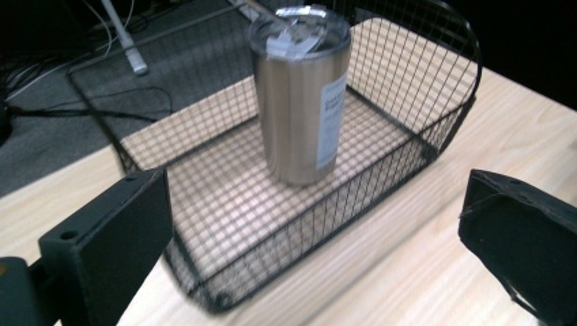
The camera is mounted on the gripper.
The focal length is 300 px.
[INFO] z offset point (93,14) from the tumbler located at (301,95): 55.8 in
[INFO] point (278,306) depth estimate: 11.1 in
